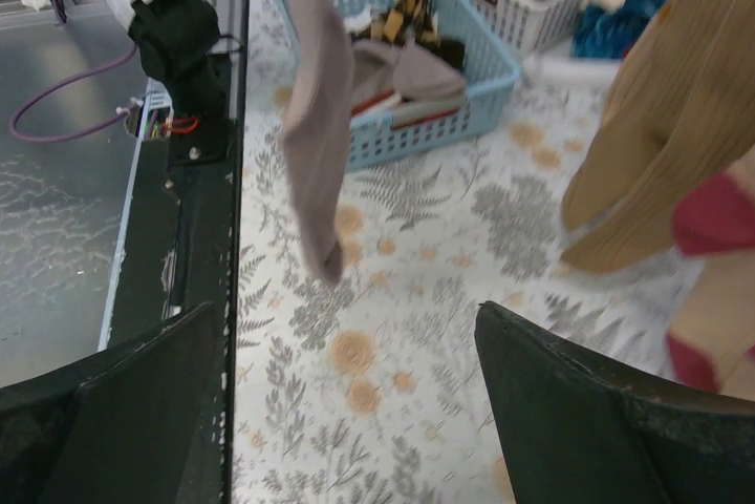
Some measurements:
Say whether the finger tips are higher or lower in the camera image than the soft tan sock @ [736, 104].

lower

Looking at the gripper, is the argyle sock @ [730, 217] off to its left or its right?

right

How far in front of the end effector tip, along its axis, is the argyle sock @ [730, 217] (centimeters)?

8.6 cm

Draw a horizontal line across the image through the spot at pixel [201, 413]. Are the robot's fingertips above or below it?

above

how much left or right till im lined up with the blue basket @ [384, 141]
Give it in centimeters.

right 4.0 cm

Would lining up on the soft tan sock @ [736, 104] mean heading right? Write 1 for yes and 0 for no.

1

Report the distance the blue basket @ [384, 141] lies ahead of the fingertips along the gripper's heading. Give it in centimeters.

32.9 cm

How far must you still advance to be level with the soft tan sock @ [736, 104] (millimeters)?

120 mm

